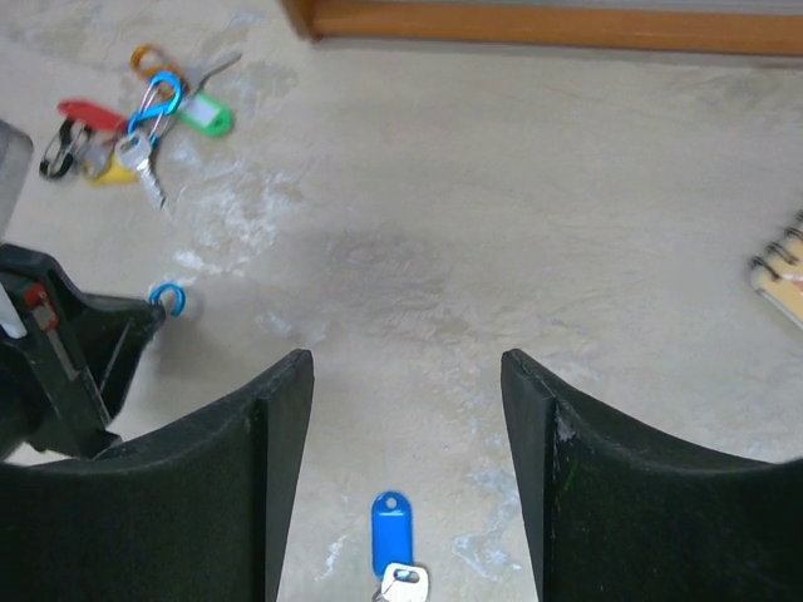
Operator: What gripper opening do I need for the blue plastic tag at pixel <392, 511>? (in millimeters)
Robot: 22mm
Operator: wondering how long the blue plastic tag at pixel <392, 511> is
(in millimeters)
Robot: 37mm
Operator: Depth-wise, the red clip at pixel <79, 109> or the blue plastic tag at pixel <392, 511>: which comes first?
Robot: the blue plastic tag
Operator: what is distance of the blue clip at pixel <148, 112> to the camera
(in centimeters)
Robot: 31.9cm
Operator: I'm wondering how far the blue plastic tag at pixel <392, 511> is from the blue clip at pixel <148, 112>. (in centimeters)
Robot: 29.3cm
